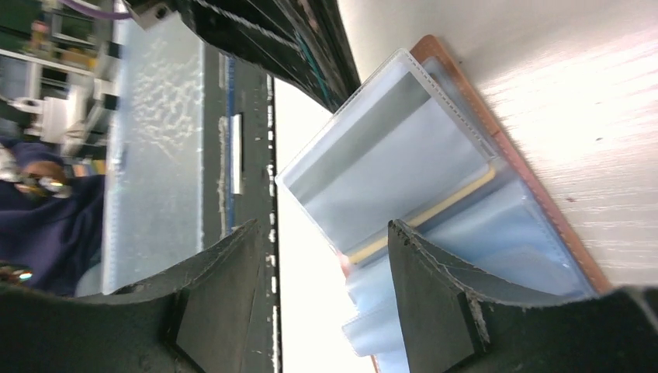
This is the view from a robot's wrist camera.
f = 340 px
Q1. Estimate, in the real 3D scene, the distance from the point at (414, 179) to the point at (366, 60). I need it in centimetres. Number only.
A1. 8.2

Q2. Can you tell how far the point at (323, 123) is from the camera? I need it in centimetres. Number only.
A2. 21.0

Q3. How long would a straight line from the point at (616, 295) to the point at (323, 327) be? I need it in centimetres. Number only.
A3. 18.1

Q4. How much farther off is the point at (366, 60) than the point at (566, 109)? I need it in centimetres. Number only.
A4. 6.9

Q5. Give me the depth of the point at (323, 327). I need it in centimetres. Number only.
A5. 19.8

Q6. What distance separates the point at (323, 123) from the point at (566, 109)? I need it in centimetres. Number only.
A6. 12.7

